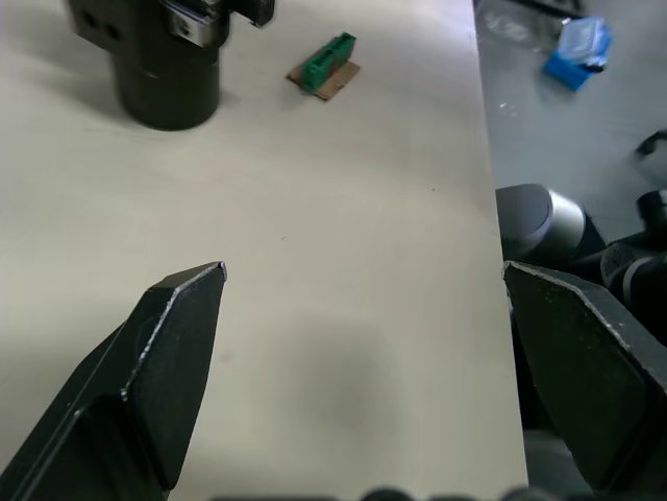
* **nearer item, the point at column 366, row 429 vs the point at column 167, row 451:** The point at column 167, row 451
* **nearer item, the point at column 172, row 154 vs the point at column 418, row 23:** The point at column 172, row 154
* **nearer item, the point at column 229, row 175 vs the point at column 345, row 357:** The point at column 345, row 357
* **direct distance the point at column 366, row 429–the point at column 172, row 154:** 14cm
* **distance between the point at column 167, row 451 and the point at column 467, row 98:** 25cm
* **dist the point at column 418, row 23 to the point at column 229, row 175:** 19cm
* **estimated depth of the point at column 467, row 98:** 25cm
